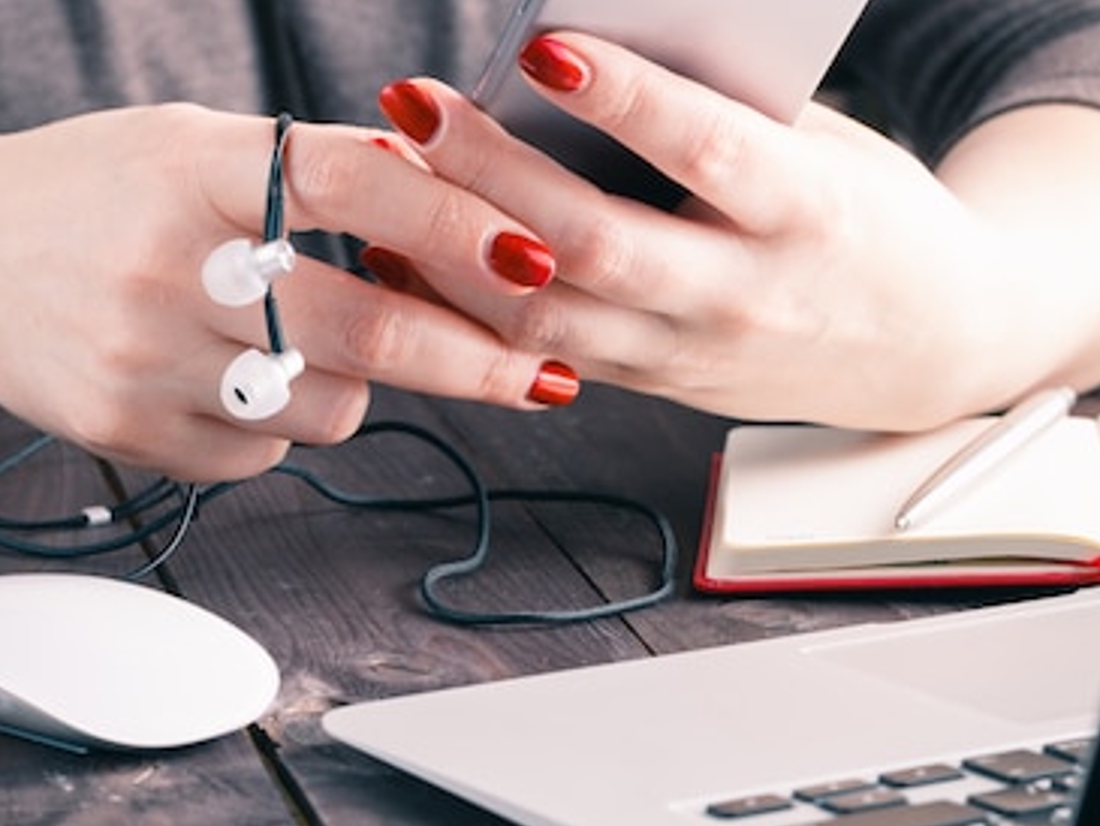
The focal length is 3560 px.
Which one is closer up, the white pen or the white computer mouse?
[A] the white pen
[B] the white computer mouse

B

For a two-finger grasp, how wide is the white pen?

9 mm

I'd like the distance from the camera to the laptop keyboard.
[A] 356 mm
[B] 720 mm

B

